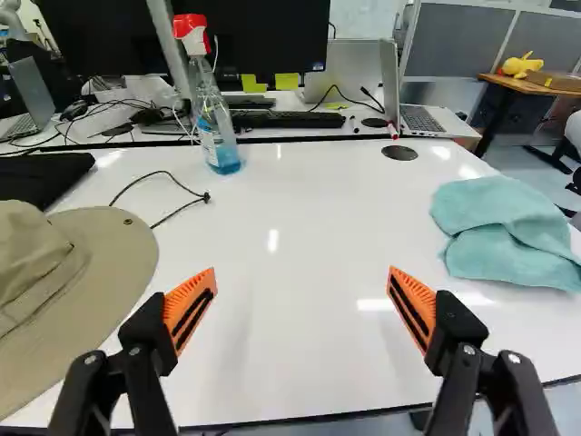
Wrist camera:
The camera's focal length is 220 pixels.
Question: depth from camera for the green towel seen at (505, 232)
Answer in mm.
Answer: approx. 288 mm

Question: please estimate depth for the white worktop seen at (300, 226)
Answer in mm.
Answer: approx. 358 mm

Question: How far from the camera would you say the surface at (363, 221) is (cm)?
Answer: approx. 37 cm

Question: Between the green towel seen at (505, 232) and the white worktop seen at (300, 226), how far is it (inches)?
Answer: approx. 11 in

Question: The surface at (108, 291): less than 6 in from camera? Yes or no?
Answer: no

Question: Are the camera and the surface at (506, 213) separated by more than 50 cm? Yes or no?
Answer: no

